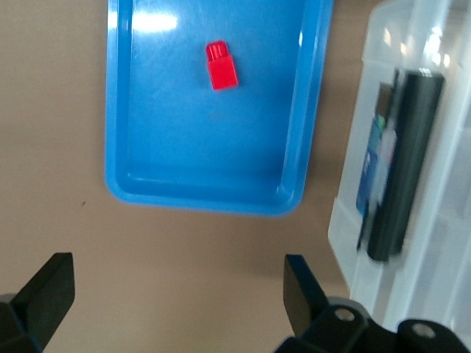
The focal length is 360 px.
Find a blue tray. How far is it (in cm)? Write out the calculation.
Location: (191, 146)
Edges: (107, 67), (319, 83)
Span in pixels = √((319 - 107)² + (83 - 67)²) = 213 px
Actual span ≈ 26.4 cm
Depth = focal length · actual span / span in pixels = 360 · 26.4 / 213 = 44.6 cm
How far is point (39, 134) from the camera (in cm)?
49.5
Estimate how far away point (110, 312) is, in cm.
56.5
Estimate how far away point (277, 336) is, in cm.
56.8
